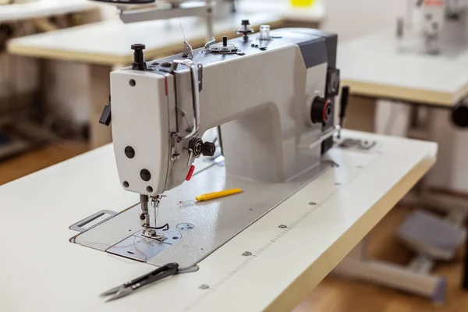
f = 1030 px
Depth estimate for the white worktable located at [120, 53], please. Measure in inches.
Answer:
125.1
